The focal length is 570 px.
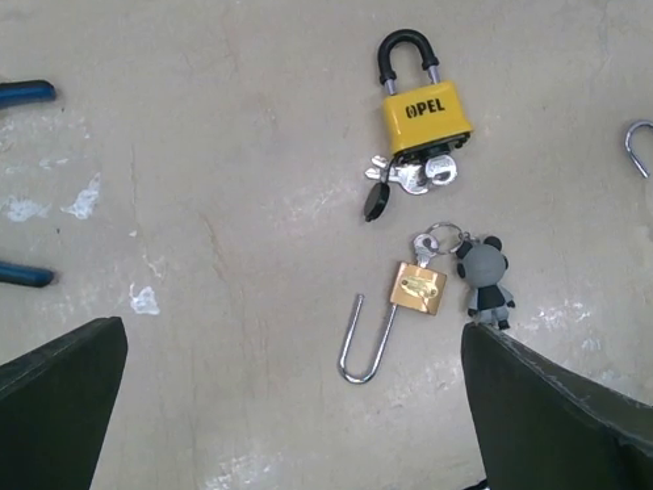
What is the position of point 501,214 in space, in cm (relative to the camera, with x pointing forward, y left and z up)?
(35.7, -11.0, 1.9)

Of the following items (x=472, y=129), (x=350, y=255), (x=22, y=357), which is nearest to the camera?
(x=22, y=357)

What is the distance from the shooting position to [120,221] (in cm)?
33.6

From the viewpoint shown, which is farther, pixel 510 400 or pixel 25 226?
pixel 25 226

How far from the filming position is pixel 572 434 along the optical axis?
86 millimetres

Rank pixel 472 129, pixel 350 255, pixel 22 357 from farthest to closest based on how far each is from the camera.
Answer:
1. pixel 350 255
2. pixel 472 129
3. pixel 22 357

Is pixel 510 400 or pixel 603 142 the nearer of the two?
pixel 510 400

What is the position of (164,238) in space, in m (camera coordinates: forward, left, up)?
(0.338, 0.097, 0.004)

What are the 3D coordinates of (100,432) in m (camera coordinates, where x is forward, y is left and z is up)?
(0.133, 0.053, -0.044)

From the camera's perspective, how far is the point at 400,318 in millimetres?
350

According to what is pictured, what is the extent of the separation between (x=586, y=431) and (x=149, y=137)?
0.308 metres

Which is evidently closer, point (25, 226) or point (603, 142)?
point (25, 226)

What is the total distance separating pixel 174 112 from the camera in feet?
1.114

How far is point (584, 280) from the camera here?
1.185 ft

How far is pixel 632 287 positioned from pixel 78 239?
0.348 m

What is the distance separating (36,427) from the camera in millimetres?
101

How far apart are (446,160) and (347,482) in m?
0.204

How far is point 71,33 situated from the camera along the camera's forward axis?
1.099ft

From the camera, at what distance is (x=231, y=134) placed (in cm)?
34.3

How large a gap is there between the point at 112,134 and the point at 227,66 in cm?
8.1

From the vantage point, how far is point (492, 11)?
359 millimetres

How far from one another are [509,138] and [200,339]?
0.229 meters

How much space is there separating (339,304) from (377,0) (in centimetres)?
19.1
